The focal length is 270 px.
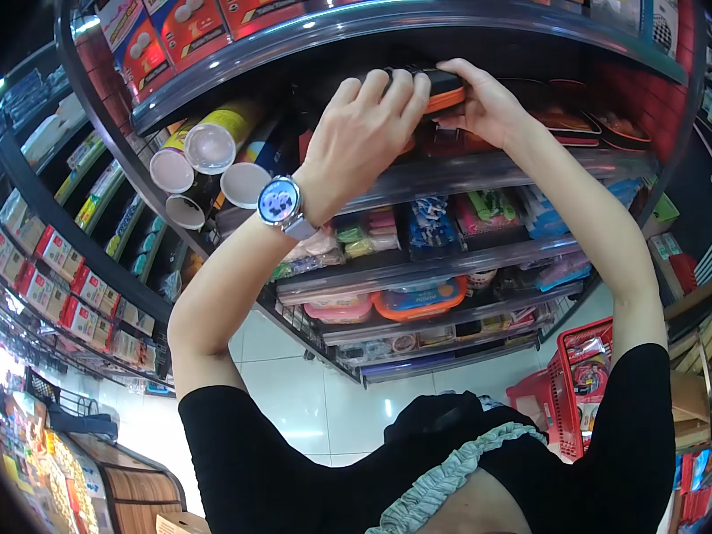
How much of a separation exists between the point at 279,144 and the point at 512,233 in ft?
1.59

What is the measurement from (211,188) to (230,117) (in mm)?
126

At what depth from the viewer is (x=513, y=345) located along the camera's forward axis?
3.868 feet

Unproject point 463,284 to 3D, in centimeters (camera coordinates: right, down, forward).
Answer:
(28.1, 4.5, 67.9)

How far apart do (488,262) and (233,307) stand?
55.6 centimetres

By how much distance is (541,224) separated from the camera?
475 millimetres

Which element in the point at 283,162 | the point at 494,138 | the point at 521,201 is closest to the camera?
the point at 494,138

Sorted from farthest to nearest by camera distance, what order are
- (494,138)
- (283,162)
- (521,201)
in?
(521,201), (283,162), (494,138)

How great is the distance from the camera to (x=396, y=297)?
0.71 m

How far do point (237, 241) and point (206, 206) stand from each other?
0.16 metres

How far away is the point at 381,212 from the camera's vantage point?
2.014 feet

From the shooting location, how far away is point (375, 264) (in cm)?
60.2

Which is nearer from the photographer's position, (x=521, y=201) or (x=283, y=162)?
(x=283, y=162)

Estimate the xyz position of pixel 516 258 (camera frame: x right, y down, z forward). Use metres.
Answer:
(0.378, -0.020, 0.566)

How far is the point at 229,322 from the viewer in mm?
234

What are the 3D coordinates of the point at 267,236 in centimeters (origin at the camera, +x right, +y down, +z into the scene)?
(-7.7, -2.7, 22.7)

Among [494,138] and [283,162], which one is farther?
[283,162]

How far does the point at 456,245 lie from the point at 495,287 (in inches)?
10.73

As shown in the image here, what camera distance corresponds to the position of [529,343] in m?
1.17

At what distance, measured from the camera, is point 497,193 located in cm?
54.2

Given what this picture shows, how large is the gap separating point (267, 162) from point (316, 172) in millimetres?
118

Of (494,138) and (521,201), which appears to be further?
(521,201)

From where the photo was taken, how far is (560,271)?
24.94 inches
